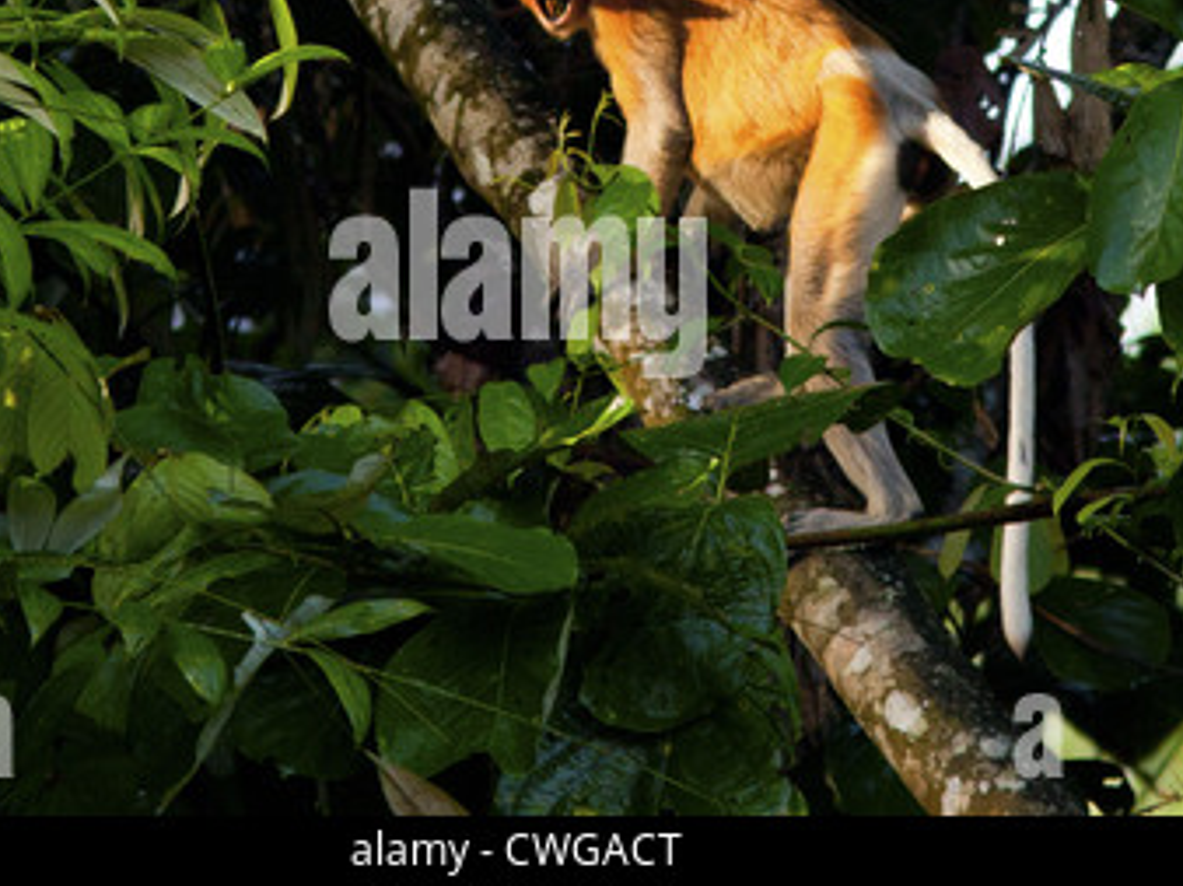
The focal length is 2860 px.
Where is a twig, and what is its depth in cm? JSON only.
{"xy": [925, 527], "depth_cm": 320.8}
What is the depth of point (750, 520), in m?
2.996
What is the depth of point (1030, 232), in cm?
304.6
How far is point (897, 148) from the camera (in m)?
4.618
